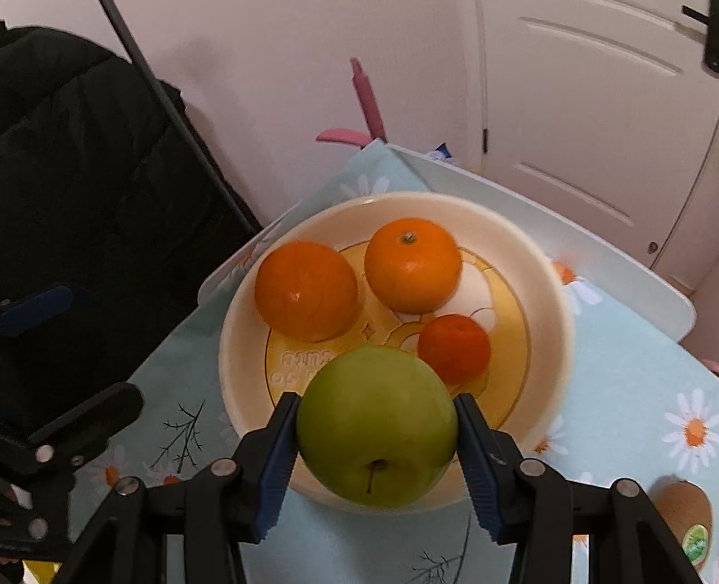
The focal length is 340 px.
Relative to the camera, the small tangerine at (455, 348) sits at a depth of 15.9 centimeters.
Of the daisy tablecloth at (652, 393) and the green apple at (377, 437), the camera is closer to the green apple.
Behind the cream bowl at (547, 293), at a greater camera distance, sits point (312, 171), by 62.6 centimeters.
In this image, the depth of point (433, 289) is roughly 18.2 centimeters.
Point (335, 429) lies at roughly 8.8 centimeters from the camera.
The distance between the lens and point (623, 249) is 95.7 centimeters.
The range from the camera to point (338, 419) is 8.9 centimeters.
